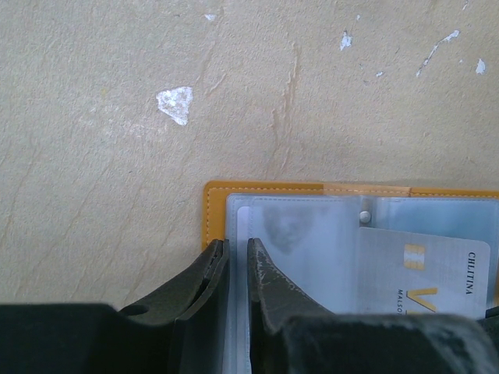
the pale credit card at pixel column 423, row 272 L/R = Right
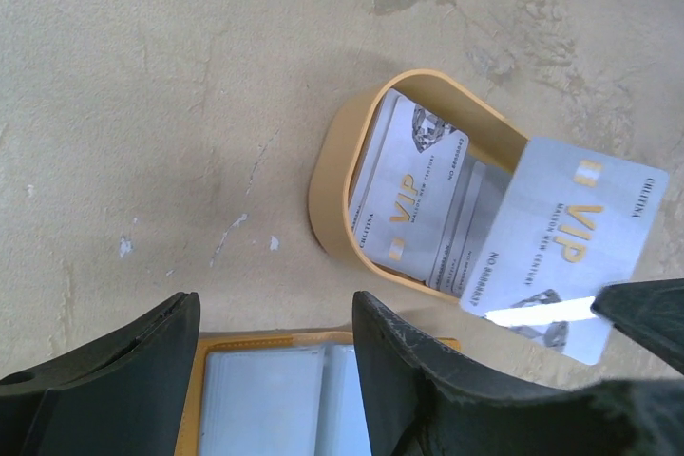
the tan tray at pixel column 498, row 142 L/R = Right
